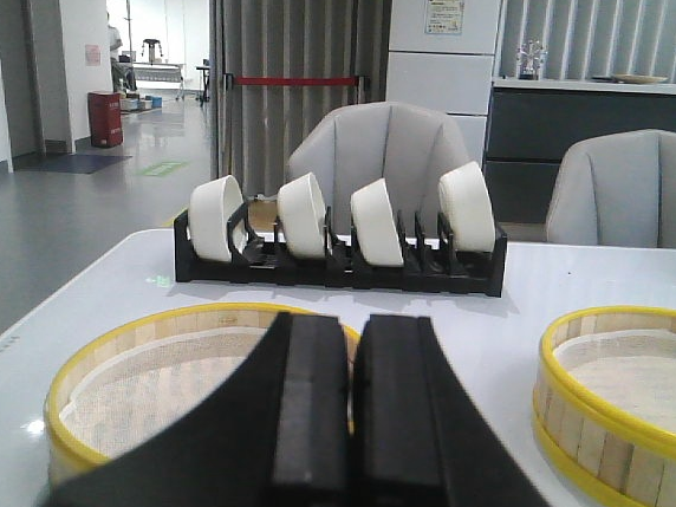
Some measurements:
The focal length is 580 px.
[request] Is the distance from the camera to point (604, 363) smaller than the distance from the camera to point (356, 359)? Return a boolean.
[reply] false
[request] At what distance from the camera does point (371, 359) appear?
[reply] 97 mm
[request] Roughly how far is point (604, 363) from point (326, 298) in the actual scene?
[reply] 312 mm
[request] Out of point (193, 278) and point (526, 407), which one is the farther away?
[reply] point (193, 278)
